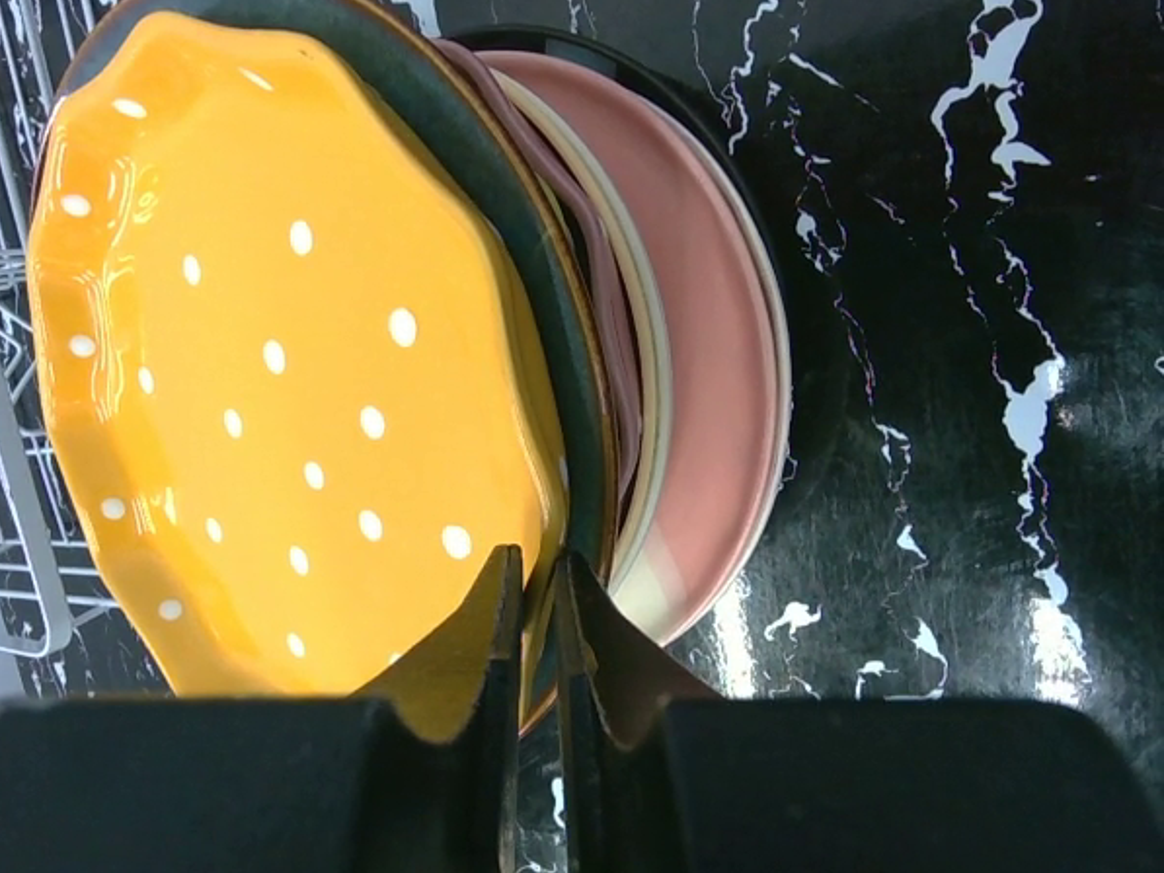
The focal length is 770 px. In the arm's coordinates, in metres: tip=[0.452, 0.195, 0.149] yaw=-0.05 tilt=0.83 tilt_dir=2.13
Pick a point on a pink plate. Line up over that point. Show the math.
Pink plate: pixel (720, 484)
Going straight down, the gripper lands at: (700, 475)
Offset right in the picture ≈ 0.006 m
Offset up in the picture ≈ -0.002 m
Picture right, in the arm's axes = (cos(yaw), sin(yaw)) = (cos(-0.05), sin(-0.05)) = (0.999, -0.050)
Picture up, in the arm's axes = (-sin(yaw), cos(yaw)) = (0.050, 0.999)
Move = offset right × picture right + offset up × picture up = 0.006 × (0.999, -0.050) + (-0.002) × (0.050, 0.999) = (0.006, -0.002) m
Target = tip + move = (0.452, 0.195) + (0.006, -0.002) = (0.458, 0.193) m
Length of the move = √(0.006² + (-0.002)²) = 0.006 m
Lined up before moving (within 0.02 m)? 0.006 < 0.02, so yes
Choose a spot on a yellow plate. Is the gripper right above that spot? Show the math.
Yellow plate: pixel (299, 408)
Going straight down, the gripper lands at: (700, 475)
Offset right in the picture ≈ -0.072 m
Offset up in the picture ≈ 0.024 m
Picture right, in the arm's axes = (cos(yaw), sin(yaw)) = (cos(-0.05), sin(-0.05)) = (0.999, -0.050)
Picture up, in the arm's axes = (-sin(yaw), cos(yaw)) = (0.050, 0.999)
Move = offset right × picture right + offset up × picture up = -0.072 × (0.999, -0.050) + 0.024 × (0.050, 0.999) = (-0.071, 0.028) m
Target = tip + move = (0.452, 0.195) + (-0.071, 0.028) = (0.381, 0.223) m
Length of the move = √((-0.071)² + 0.028²) = 0.076 m
Lined up (within 0.02 m)? 0.076 ≥ 0.02, so no
